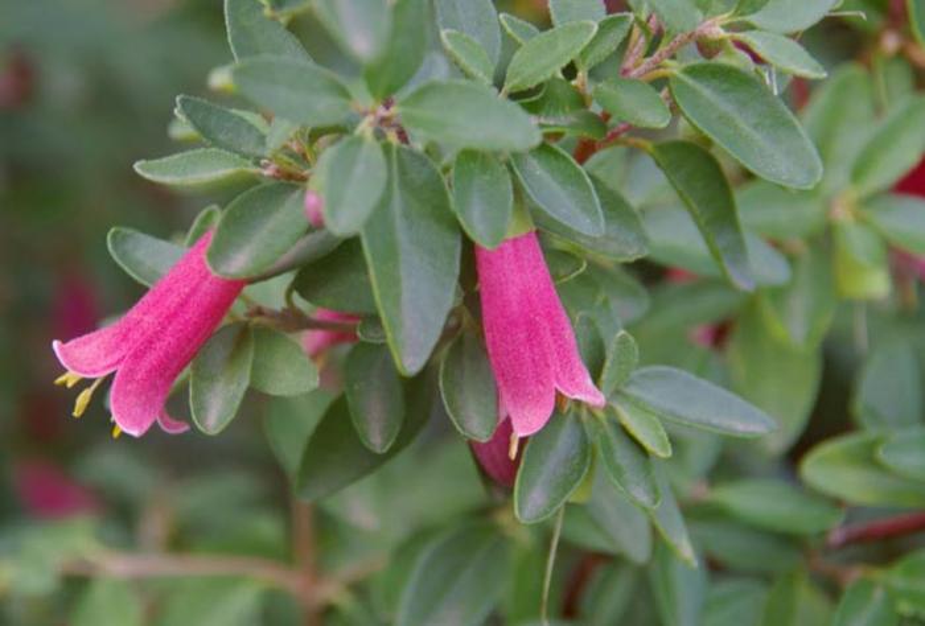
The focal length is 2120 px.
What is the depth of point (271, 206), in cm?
24.2
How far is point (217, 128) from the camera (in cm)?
24.8
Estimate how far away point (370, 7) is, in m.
0.21
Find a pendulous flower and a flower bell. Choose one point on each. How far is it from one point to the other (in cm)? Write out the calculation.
Pendulous flower: at (529, 336), depth ≈ 24.7 cm
Flower bell: at (152, 344), depth ≈ 25.2 cm
Gap in the image plane ≈ 4.5 cm
Depth gap = 25.2 − 24.7 = 0.5 cm
Total distance = √(gap in the image plane² + depth gap²) = √(4.5² + 0.5²) = 4.5 cm
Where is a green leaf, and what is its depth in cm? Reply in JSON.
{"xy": [412, 256], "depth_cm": 23.3}
